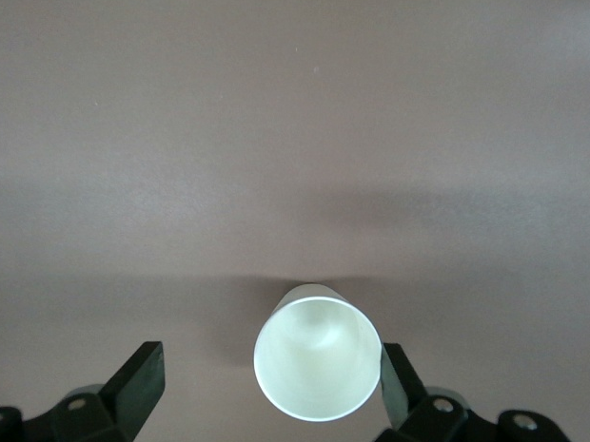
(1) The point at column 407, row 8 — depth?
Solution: Around 29.3 cm
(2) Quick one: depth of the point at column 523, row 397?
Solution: Around 30.9 cm
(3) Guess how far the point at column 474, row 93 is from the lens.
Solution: Around 29.7 cm
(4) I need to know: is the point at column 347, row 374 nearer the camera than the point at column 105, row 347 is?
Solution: Yes
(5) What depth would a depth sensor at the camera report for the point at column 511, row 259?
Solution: Around 30.4 cm
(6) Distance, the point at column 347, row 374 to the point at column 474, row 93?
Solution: Around 24.0 cm
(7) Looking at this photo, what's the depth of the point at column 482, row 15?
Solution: Around 29.4 cm
